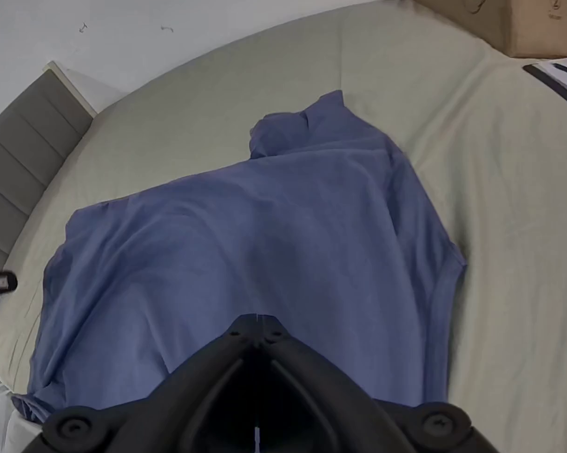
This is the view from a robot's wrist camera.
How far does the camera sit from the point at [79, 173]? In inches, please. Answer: approximately 24.7 in
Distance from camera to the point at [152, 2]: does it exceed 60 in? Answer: no
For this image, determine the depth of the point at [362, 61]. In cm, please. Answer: approximately 44.8 cm
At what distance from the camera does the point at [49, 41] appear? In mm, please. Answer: approximately 660 mm
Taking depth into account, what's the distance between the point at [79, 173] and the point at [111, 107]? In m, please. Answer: approximately 0.536 m
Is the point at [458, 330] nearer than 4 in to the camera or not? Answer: no
